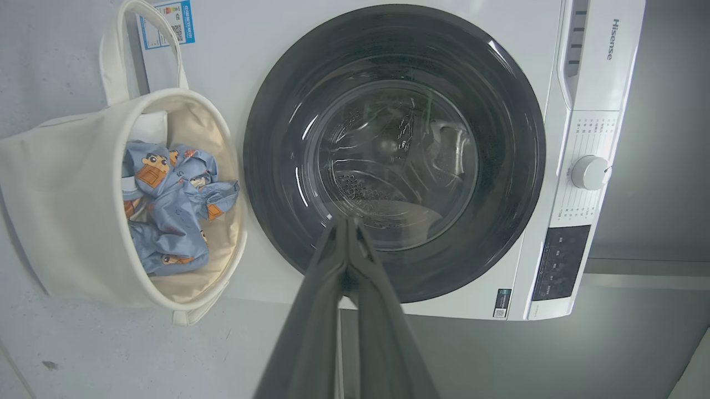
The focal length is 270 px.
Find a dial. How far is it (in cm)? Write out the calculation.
Location: (589, 172)
Edges: (583, 188), (593, 155)
Span in pixels = √((593 - 583)² + (188 - 155)²) = 34 px
Real span ≈ 5.2 cm
Distance from the camera = focal length · real span / span in pixels = 270 · 5.2 / 34 = 41.3 cm
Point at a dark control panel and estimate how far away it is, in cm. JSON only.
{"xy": [559, 260], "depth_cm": 46.3}
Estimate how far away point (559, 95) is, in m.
0.39
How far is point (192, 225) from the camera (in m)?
0.42
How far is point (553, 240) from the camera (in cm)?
45.1
